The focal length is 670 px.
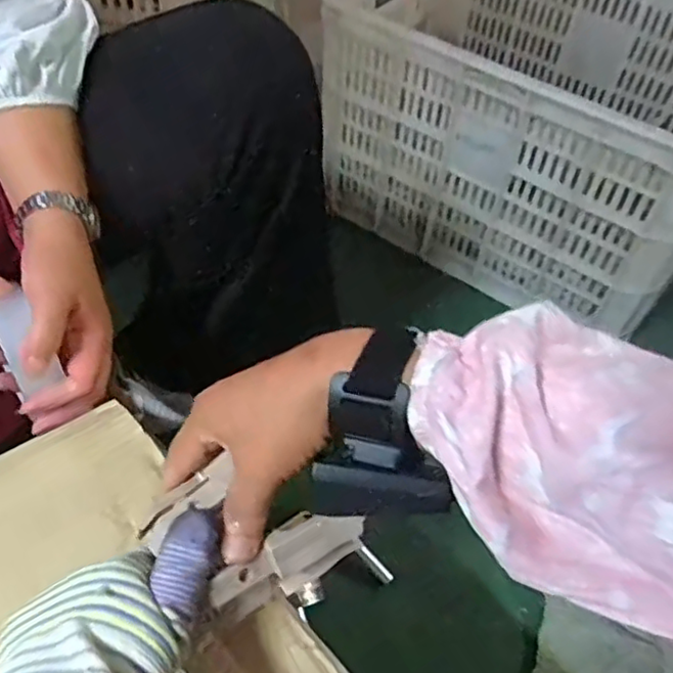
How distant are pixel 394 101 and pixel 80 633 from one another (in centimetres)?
75.9

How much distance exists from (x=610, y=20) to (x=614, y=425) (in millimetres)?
919

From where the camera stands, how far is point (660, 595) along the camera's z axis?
0.860 ft

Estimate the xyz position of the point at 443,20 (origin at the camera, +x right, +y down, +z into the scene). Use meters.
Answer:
(0.165, -0.490, 1.109)

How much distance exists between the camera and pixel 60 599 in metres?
0.306

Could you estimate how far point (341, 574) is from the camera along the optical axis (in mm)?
677

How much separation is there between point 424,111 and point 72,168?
1.610 ft

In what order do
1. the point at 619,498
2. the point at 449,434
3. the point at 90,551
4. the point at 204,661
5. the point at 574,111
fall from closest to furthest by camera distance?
the point at 619,498
the point at 449,434
the point at 204,661
the point at 90,551
the point at 574,111

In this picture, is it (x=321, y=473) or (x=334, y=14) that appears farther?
(x=334, y=14)

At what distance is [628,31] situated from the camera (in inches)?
38.29

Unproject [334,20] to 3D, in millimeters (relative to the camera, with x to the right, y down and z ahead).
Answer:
(-4, -384, 863)

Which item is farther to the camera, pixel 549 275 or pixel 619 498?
pixel 549 275

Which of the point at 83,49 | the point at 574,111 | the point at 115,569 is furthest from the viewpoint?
the point at 574,111

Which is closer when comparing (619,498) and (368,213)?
(619,498)

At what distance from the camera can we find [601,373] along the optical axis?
0.829 ft

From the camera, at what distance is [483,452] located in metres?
0.253

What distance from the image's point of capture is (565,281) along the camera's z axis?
2.886 feet

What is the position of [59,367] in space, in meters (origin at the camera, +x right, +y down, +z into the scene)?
(-0.197, 0.023, 0.465)

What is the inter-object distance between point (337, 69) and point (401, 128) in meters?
0.114

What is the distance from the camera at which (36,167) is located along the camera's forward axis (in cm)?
50.5

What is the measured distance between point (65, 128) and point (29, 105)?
2.8 centimetres

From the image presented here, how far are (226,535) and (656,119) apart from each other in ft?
3.108

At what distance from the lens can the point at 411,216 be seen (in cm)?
98.6
